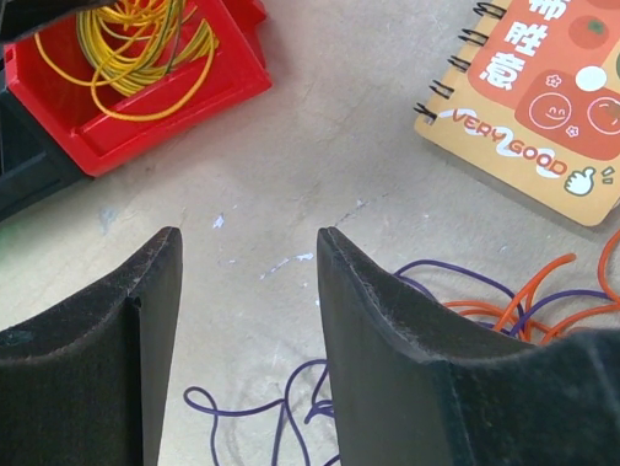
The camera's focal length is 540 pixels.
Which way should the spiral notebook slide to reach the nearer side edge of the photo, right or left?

Right.

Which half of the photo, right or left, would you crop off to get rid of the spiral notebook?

Right.

